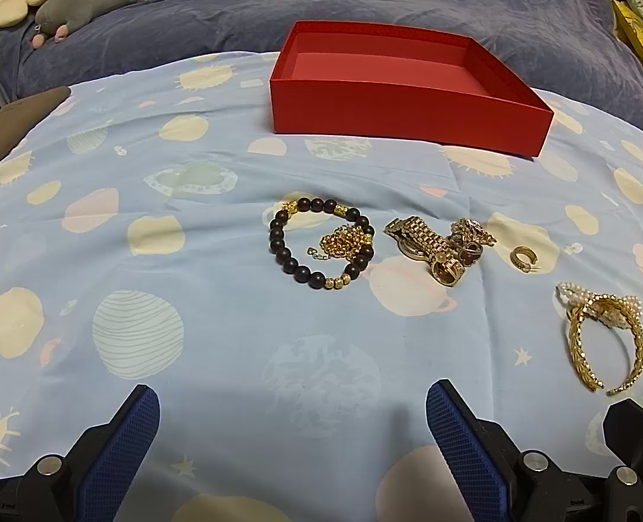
[INFO] pixel (x=83, y=31) distance from viewpoint (inches): 29.2
[INFO] camera range to pixel (x=282, y=393) (inches): 5.7
[INFO] pixel (x=236, y=519) range from camera (inches): 4.2
[INFO] more distant: pixel (x=292, y=70) or pixel (x=130, y=444): pixel (x=292, y=70)
[INFO] pixel (x=376, y=489) depth (from camera) (inches): 4.7
